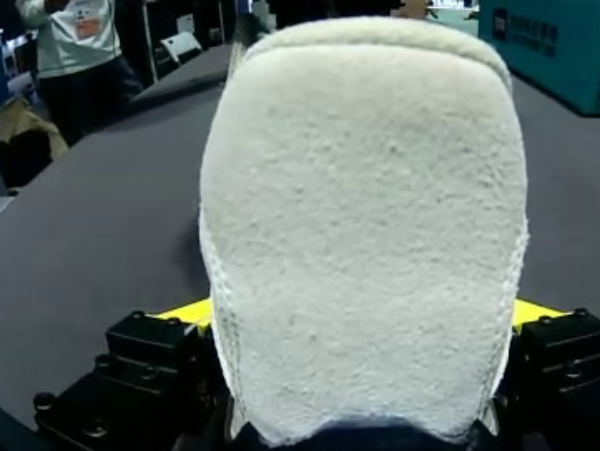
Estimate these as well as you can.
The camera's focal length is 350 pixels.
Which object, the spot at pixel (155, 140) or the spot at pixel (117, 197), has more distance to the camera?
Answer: The spot at pixel (155, 140) is further.
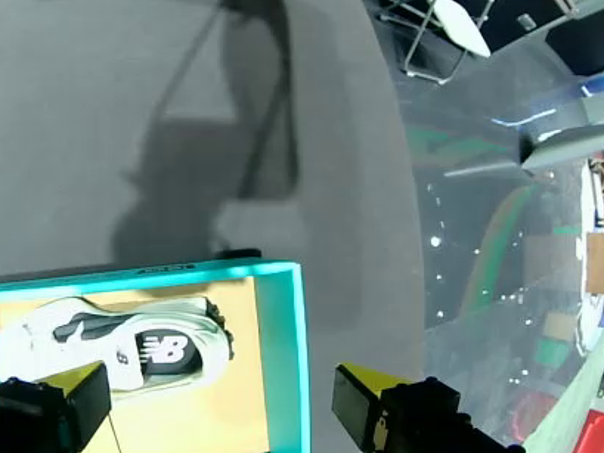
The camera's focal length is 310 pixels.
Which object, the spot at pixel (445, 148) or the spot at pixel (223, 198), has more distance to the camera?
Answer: The spot at pixel (445, 148) is further.
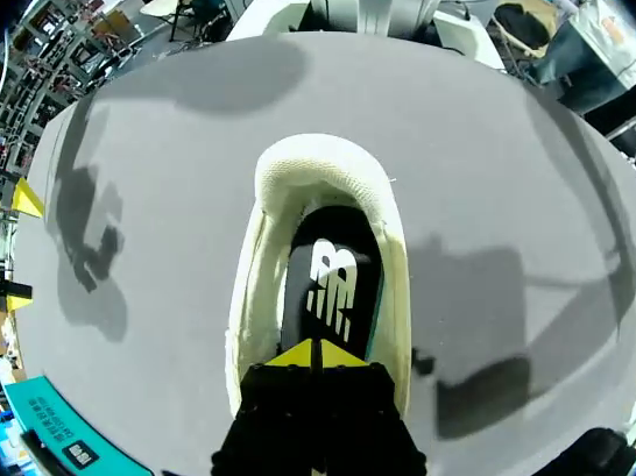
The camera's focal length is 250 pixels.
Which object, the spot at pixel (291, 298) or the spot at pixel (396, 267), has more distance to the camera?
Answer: The spot at pixel (291, 298) is further.
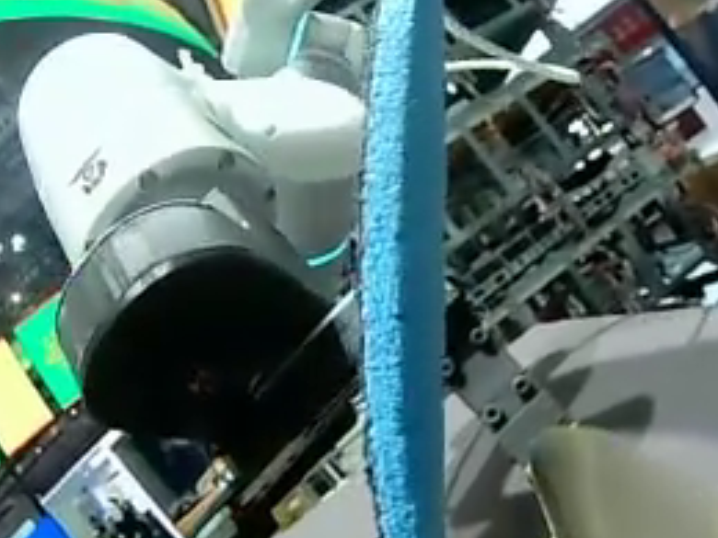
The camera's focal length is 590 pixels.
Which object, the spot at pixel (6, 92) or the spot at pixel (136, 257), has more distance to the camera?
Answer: The spot at pixel (6, 92) is further.
